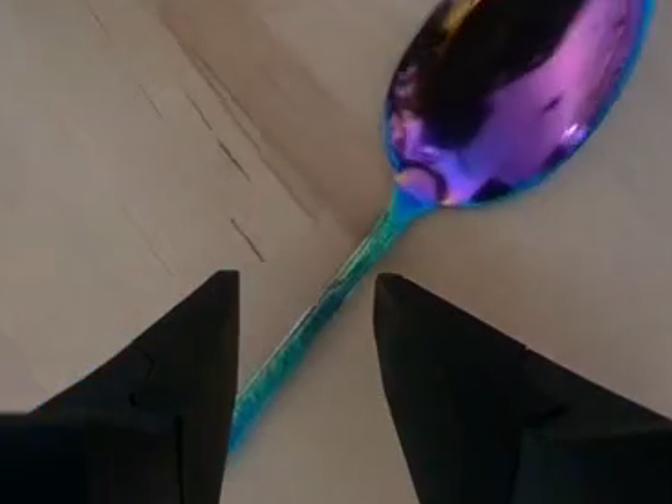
Would cropping away the left half of the photo leave the iridescent spoon seen at column 522, row 52 in it?
=> yes
If the photo were read like a map with north at the top, which of the teal handle seen at column 409, row 208 or the iridescent spoon seen at column 522, row 52 would be further south?
=> the teal handle
Reading the photo right to left like a line of Arabic text, do you come to the iridescent spoon seen at column 522, row 52 after or before the photo's centre?
=> before
